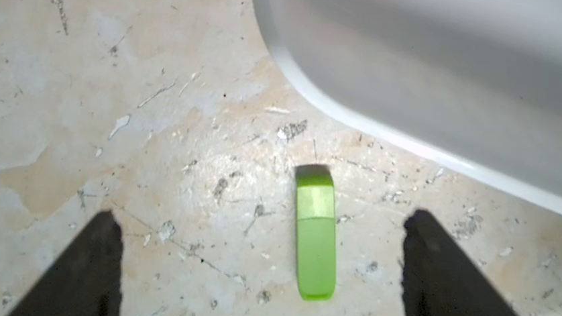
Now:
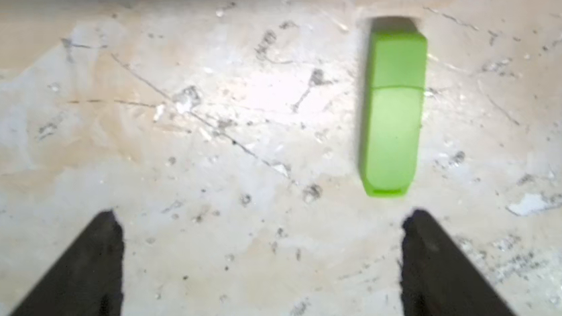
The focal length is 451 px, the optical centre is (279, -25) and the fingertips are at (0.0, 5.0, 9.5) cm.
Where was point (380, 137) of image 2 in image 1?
[307, 255]
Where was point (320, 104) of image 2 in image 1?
[263, 230]
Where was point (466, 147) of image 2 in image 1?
[378, 258]
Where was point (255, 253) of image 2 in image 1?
out of view
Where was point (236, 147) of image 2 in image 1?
[204, 264]
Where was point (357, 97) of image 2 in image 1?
[290, 224]
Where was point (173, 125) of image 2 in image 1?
[157, 249]
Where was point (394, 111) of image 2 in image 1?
[315, 235]
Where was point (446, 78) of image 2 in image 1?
[355, 207]
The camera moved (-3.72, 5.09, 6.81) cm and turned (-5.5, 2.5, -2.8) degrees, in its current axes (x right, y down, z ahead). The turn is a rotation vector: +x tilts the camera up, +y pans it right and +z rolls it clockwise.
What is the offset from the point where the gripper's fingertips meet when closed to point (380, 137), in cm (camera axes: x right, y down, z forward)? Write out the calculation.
Same point in image 1: (307, 255)
Lens distortion: small
With the camera's turn undone = (307, 255) rotated by (5.5, -2.5, 2.8) degrees = (274, 198)
Shift in x = 274 - 380 = -106 px
Pixels from centre = 274 - 279 = -5 px
Depth = (focal length * move right - pixels from centre * move ahead) / shift = (451 * (-3.72) - (-5) * 6.81) / (-106) = (-1677.72 - (-34.05)) / (-106) = -1643.67 / (-106) = 15.5 cm
Right of the camera ≈ 3.5 cm
Down from the camera ≈ 5.3 cm
Offset = (right, down, depth) - fingertips = (3.5, 5.3, 15.5) - (0.0, 5.0, 9.5) = (3.5, 0.3, 6.0) cm
Would the fingertips close on that exact spot? no
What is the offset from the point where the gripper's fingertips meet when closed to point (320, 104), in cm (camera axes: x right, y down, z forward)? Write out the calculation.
Same point in image 1: (263, 230)
Lens distortion: small
With the camera's turn undone = (263, 230) rotated by (5.5, -2.5, 2.8) degrees = (234, 175)
Shift in x = 234 - 320 = -86 px
Pixels from centre = 234 - 279 = -45 px
Depth = (focal length * move right - pixels from centre * move ahead) / shift = (451 * (-3.72) - (-45) * 6.81) / (-86) = (-1677.72 - (-306.45)) / (-86) = -1371.27 / (-86) = 15.9 cm
Right of the camera ≈ 1.4 cm
Down from the camera ≈ 4.3 cm
Offset = (right, down, depth) - fingertips = (1.4, 4.3, 15.9) - (0.0, 5.0, 9.5) = (1.4, -0.7, 6.4) cm
Would the fingertips close on that exact spot? no
